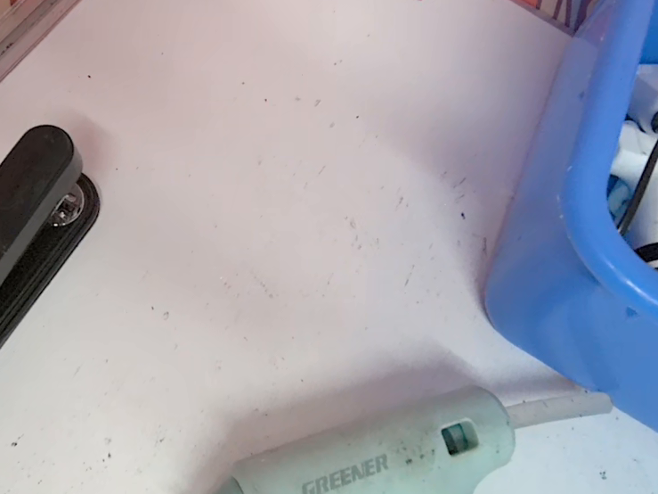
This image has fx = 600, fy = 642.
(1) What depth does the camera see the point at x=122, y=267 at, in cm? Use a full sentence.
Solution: The point at x=122, y=267 has a depth from the camera of 31.6 cm.
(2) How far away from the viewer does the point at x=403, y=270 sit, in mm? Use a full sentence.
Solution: In camera coordinates, the point at x=403, y=270 has a depth of 379 mm.
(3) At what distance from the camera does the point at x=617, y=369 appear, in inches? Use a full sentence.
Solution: The depth of the point at x=617, y=369 is 13.5 in.
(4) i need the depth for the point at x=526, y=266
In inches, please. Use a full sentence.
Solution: The camera is separated from the point at x=526, y=266 by 13.2 in.
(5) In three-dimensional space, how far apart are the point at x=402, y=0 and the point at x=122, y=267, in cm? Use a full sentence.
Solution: In the real scene, the point at x=402, y=0 and the point at x=122, y=267 are separated by 29.3 cm, point to point.
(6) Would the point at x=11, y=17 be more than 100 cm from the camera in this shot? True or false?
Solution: false
